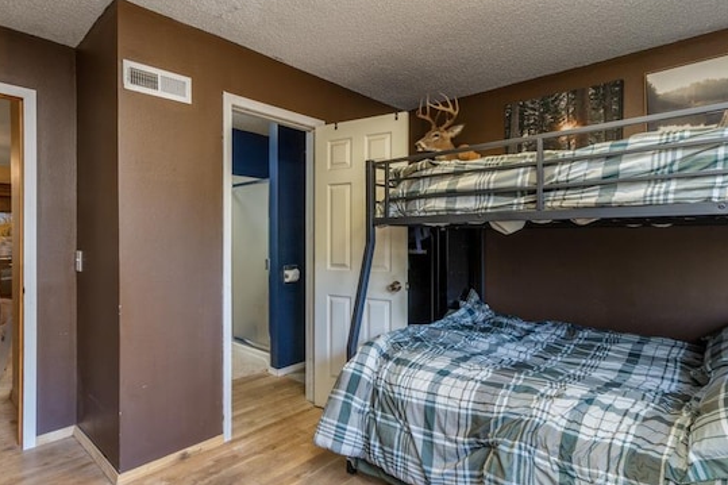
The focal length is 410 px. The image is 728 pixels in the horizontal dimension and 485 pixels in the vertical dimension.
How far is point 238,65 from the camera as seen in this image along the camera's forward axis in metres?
2.56

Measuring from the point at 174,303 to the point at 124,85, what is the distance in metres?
1.18

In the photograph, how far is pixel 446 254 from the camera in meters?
2.76

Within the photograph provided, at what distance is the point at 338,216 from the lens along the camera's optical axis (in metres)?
2.96

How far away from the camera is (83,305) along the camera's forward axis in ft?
7.98

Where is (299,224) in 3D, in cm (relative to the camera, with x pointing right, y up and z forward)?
(-64, 17, 392)

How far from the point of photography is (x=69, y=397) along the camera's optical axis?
8.27 feet

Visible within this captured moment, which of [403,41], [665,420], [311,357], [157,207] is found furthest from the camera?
[311,357]

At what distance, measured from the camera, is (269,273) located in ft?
12.5

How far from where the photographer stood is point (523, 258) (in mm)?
3147

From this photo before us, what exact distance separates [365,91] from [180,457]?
292cm

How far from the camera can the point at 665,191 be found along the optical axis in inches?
59.5

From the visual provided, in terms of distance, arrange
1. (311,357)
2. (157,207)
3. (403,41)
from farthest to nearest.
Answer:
1. (311,357)
2. (403,41)
3. (157,207)

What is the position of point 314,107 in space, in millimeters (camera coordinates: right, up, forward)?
(-380, 1013, 3044)

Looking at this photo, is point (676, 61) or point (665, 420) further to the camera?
point (676, 61)

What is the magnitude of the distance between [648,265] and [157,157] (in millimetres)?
3053

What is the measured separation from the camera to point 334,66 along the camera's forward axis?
2.90 m

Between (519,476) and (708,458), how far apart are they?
560 millimetres

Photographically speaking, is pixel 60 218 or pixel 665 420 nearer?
pixel 665 420

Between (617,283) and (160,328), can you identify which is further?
(617,283)

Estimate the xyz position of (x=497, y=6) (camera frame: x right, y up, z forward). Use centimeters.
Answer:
(70, 125, 219)

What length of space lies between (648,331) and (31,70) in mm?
4143

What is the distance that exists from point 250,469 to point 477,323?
1621mm
